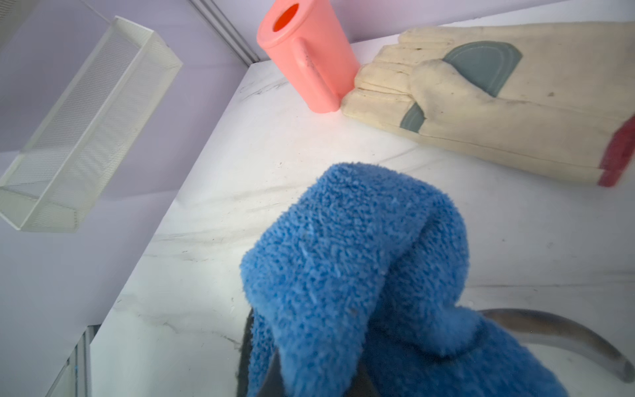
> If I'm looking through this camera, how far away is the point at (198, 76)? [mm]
~539 millimeters.
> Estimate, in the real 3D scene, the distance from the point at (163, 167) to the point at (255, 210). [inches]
~13.8 inches.
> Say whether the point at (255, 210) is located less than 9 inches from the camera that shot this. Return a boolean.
False
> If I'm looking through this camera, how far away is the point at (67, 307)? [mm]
~483 millimeters.
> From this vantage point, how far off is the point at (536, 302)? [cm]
~14.5 centimeters.
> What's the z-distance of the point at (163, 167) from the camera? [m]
~0.538 meters.
